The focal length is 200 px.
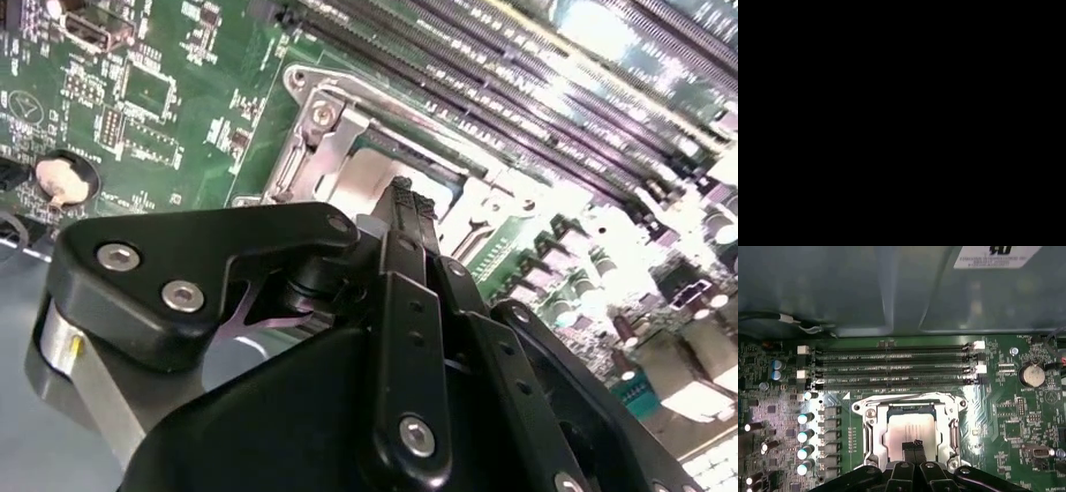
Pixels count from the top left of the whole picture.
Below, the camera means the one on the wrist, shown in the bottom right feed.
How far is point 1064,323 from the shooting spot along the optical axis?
0.172 m

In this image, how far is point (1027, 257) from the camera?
0.081m

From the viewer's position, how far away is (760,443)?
0.174 meters

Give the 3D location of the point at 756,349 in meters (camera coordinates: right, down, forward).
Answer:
(-0.130, -0.020, 0.182)

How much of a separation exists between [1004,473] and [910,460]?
0.332 feet

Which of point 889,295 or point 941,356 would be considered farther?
point 941,356

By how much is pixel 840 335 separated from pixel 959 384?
11.6 cm

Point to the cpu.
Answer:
[910,430]

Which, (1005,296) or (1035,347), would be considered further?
(1035,347)

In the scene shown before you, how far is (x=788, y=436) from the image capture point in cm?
17.5

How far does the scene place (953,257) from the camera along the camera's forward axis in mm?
80

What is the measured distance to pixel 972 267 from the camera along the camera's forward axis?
88 millimetres

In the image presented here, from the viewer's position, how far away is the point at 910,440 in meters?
0.171

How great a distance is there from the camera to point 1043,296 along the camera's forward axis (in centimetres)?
11.9

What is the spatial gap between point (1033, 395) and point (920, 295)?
0.149m

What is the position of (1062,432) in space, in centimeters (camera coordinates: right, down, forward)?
(14.5, 5.6, 18.1)

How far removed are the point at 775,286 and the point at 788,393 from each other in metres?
0.105

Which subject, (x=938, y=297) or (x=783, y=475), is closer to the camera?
(x=938, y=297)
